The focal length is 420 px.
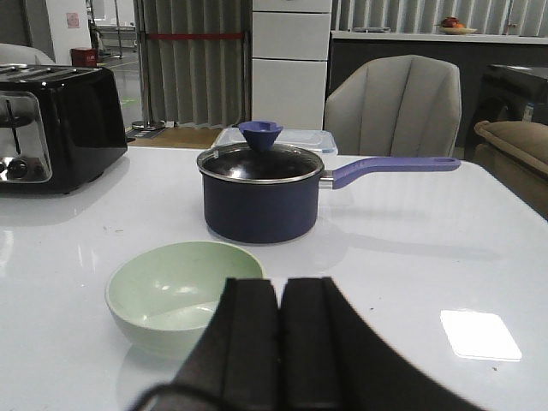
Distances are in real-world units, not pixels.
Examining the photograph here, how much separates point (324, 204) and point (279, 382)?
0.602 m

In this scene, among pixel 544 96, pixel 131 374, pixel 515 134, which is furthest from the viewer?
pixel 544 96

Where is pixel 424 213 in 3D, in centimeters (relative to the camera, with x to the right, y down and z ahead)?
(23.5, 2.8, 65.1)

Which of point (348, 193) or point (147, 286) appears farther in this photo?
point (348, 193)

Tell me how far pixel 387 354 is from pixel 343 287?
1.289 ft

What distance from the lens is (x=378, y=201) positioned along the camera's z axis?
689mm

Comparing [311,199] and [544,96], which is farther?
[544,96]

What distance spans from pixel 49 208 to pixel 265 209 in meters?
0.338

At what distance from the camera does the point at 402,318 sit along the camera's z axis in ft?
1.367

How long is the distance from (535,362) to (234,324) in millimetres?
381

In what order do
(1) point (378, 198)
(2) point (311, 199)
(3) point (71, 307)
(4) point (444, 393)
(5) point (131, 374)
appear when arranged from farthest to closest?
(1) point (378, 198), (2) point (311, 199), (3) point (71, 307), (5) point (131, 374), (4) point (444, 393)

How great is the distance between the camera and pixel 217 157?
1.878 ft

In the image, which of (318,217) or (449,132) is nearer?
(318,217)

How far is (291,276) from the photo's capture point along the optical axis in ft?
1.579

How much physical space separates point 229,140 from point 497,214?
0.441 metres

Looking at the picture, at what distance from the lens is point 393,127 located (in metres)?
1.605

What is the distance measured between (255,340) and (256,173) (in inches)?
17.55

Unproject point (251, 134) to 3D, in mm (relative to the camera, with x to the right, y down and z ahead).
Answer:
(-26, -80, 552)

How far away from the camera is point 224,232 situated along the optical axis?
0.554 metres

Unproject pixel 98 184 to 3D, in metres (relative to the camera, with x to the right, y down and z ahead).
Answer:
(-0.294, -0.019, 0.723)

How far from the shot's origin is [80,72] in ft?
2.349

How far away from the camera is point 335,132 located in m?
1.609

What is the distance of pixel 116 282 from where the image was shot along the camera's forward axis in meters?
0.380
